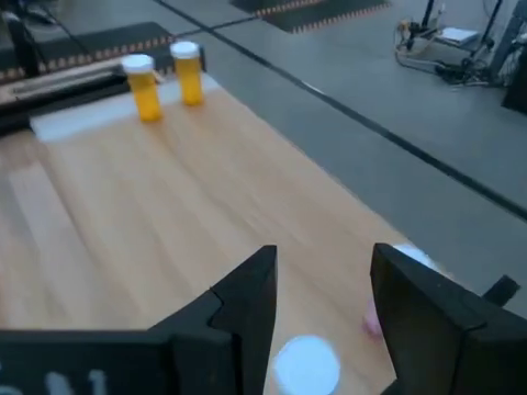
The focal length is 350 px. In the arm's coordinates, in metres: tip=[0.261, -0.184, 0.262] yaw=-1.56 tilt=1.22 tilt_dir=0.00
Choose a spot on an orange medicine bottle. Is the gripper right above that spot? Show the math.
Orange medicine bottle: at (137, 64)
Spot straight below the gripper: (313, 357)
Error right in the picture ≈ -0.151 m
Error up in the picture ≈ 0.253 m
Picture right, in the arm's axes = (cos(yaw), sin(yaw)) = (cos(-1.56), sin(-1.56)) = (0.011, -1.000)
Picture up, in the arm's axes = (-sin(yaw), cos(yaw)) = (1.000, 0.011)
Move = error right × picture right + error up × picture up = -0.151 × (0.011, -1.000) + 0.253 × (1.000, 0.011) = (0.251, 0.154) m
Goal = tip + move = (0.261, -0.184) + (0.251, 0.154) = (0.512, -0.030) m
Distance to move = √(0.251² + 0.154²) = 0.294 m
Lined up (within 0.02 m)? 0.294 ≥ 0.02, so no
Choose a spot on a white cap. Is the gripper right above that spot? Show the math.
White cap: at (183, 48)
Spot straight below the gripper: (313, 357)
Error right in the picture ≈ -0.118 m
Error up in the picture ≈ 0.290 m
Picture right, in the arm's axes = (cos(yaw), sin(yaw)) = (cos(-1.56), sin(-1.56)) = (0.011, -1.000)
Picture up, in the arm's axes = (-sin(yaw), cos(yaw)) = (1.000, 0.011)
Move = error right × picture right + error up × picture up = -0.118 × (0.011, -1.000) + 0.290 × (1.000, 0.011) = (0.289, 0.121) m
Goal = tip + move = (0.261, -0.184) + (0.289, 0.121) = (0.550, -0.063) m
Distance to move = √(0.289² + 0.121²) = 0.313 m
Lined up (within 0.02 m)? 0.313 ≥ 0.02, so no
